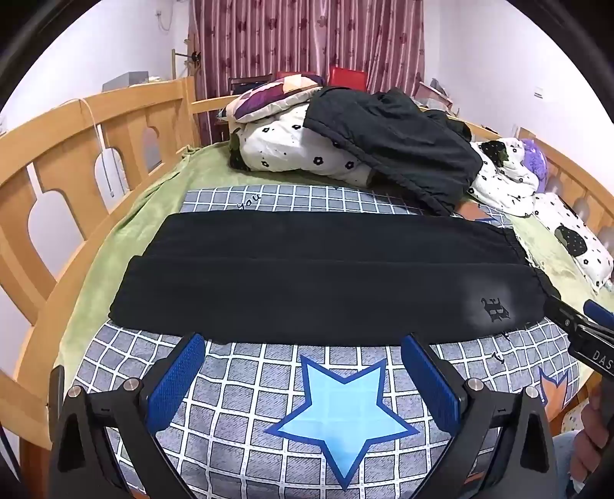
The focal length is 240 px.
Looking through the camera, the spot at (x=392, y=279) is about 0.365 metres away.
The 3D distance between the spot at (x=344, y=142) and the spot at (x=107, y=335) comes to 0.639 metres.
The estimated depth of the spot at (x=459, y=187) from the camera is 0.507 metres.
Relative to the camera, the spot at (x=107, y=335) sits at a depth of 0.272 metres.
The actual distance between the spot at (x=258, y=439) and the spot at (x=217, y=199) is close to 0.540 metres.
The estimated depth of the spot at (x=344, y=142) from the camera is 0.520 metres.
